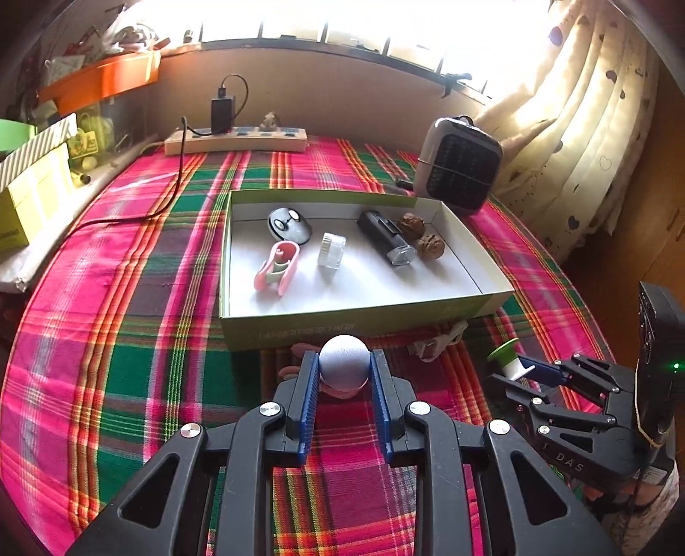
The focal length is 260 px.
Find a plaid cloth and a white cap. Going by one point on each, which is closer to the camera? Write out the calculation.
Plaid cloth: at (120, 356), depth ≈ 12.9 cm
White cap: at (332, 252), depth ≈ 20.3 cm
Comparison: 12.9 < 20.3
Answer: plaid cloth
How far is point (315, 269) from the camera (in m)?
0.217
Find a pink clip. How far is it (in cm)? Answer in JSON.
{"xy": [279, 269], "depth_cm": 19.5}
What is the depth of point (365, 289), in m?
0.215
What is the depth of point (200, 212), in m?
0.242
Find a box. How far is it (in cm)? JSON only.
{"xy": [338, 294], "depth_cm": 20.5}
